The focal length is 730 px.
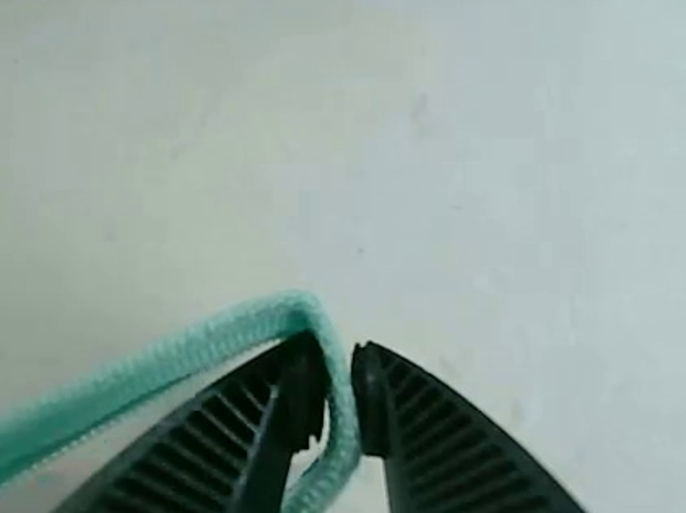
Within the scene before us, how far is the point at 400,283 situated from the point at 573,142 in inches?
4.07

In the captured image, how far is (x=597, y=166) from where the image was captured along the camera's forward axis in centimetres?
32.6

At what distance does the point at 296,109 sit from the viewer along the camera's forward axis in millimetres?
345

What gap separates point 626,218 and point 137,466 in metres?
0.27

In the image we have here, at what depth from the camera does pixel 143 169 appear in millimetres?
341

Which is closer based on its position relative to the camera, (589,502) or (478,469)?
(478,469)

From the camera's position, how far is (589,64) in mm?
341

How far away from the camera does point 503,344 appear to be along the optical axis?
1.001ft

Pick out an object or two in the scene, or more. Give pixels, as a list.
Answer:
- pouch [109, 395]

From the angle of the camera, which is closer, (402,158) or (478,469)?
(478,469)

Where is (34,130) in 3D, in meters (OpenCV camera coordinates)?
(-0.145, -0.059, 0.350)

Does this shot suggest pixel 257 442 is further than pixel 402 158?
No

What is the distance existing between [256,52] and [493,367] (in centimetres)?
18.7

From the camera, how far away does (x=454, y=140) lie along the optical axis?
33.5 cm

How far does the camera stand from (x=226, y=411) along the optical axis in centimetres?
11.5

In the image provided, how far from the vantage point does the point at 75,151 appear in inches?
13.60

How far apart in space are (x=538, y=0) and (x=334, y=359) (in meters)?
0.28

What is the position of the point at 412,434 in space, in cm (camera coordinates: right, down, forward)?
(1.0, 2.7, 11.1)
